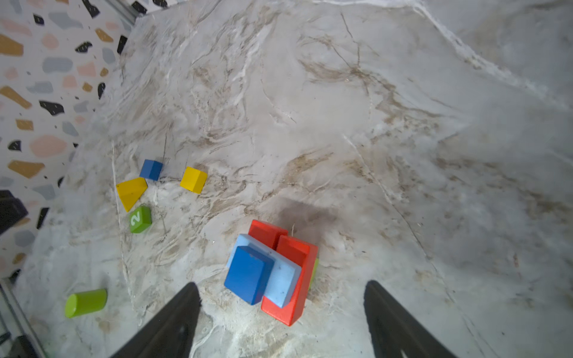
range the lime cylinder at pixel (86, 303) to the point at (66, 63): 571 millimeters.
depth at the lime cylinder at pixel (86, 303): 295 millimeters.
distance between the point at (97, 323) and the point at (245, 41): 490 millimeters.
